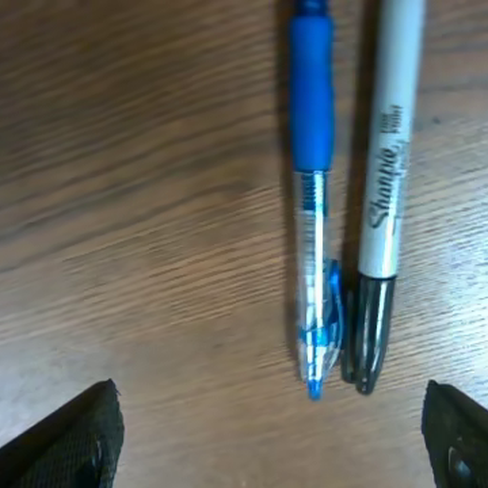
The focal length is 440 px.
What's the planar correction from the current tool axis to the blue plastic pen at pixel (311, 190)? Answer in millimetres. right by 11 and up by 29
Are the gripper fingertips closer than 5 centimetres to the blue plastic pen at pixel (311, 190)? No.
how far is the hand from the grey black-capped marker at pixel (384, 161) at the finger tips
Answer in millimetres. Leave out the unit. 75
